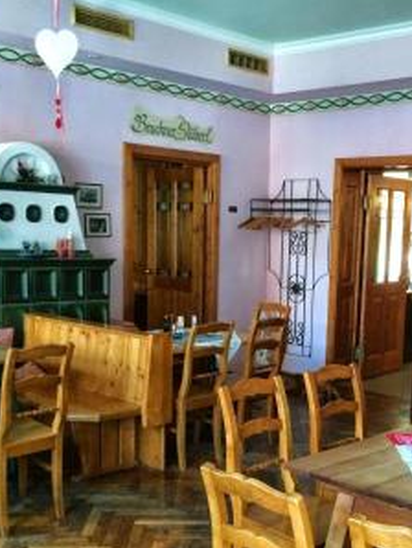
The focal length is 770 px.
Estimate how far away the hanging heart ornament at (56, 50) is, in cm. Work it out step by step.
Edge pixels: (57, 30), (57, 77)
True size ~ 25.8 cm
Size in pixels = 77 - 30 = 47 px
Distance from the camera = focal length * true size / size in pixels = 770 * 25.8 / 47 = 422.7 cm
